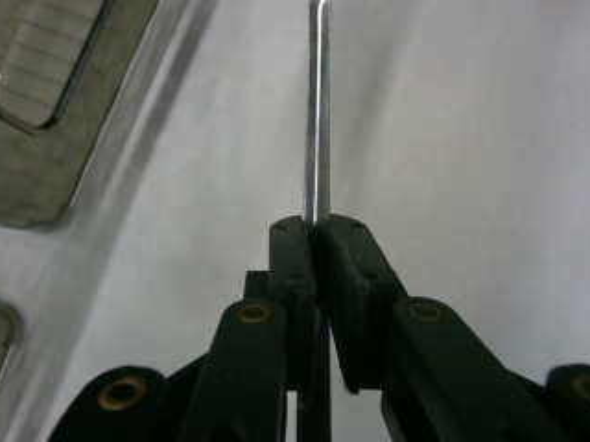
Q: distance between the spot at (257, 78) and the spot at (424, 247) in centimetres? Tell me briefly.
It comes to 9.9 centimeters.
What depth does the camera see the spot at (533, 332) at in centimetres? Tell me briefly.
About 15.9 centimeters from the camera.
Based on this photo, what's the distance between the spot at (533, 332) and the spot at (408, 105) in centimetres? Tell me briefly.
Estimated: 10.3 centimeters.
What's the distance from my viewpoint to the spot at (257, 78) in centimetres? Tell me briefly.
Estimated at 17.0 centimeters.
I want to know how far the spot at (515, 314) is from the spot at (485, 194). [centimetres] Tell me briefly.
It's about 4.9 centimeters.
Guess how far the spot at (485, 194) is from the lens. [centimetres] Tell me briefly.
Maybe 16.5 centimeters.
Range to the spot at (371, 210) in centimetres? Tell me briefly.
Estimated at 16.4 centimeters.
